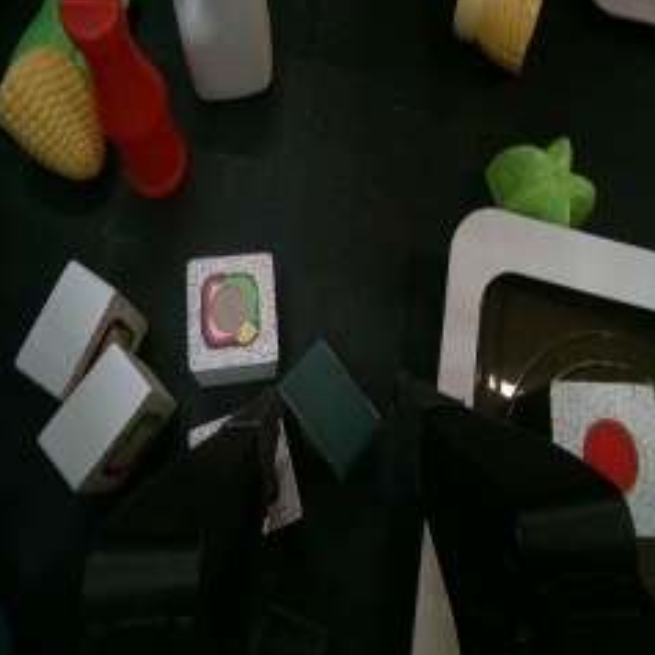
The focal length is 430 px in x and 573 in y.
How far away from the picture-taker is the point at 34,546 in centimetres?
18.5

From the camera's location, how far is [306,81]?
0.237m

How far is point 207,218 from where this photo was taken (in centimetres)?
21.8

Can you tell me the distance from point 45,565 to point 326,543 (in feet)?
0.398

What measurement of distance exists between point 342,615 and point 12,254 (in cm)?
20.2

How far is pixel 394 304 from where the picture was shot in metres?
0.212

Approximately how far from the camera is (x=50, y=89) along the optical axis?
0.191 metres

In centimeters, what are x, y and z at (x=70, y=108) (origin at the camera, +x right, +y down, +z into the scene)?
(-11.7, -7.5, 19.5)

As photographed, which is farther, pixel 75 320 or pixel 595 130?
pixel 595 130

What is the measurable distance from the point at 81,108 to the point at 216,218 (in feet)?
0.230

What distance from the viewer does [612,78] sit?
0.244 meters

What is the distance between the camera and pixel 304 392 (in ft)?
0.539

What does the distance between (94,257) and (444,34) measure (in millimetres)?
211

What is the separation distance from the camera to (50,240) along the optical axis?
213 mm

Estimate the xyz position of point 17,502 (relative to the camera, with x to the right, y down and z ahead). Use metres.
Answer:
(-0.137, 0.058, 0.189)

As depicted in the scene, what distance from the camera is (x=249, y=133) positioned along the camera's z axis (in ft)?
0.752

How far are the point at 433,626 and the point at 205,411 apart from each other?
0.382 feet

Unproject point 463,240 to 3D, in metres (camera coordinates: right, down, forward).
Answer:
(0.058, -0.028, 0.185)

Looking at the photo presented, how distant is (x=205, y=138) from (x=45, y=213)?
0.084 m

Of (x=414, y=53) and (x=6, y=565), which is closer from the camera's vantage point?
(x=6, y=565)
